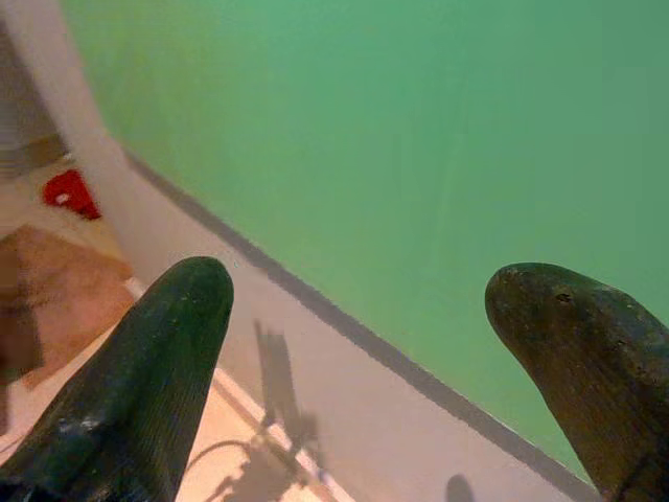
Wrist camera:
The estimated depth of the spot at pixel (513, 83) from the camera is 142 mm.
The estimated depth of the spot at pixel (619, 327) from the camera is 65 mm.
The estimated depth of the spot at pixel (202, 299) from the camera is 79 mm.
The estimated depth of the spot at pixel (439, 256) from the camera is 204 mm.
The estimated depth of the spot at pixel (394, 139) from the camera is 188 mm.
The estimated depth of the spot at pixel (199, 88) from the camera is 277 mm.
